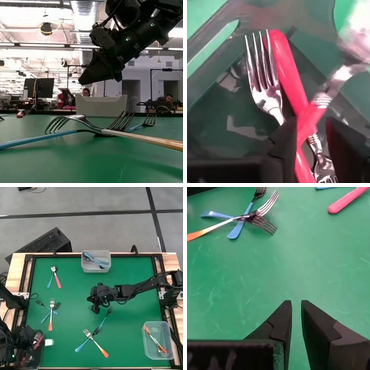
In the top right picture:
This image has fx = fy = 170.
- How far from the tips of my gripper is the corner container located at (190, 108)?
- About 10.6 cm
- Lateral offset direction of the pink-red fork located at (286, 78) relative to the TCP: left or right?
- Left
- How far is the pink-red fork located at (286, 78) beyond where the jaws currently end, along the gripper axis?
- About 4.3 cm
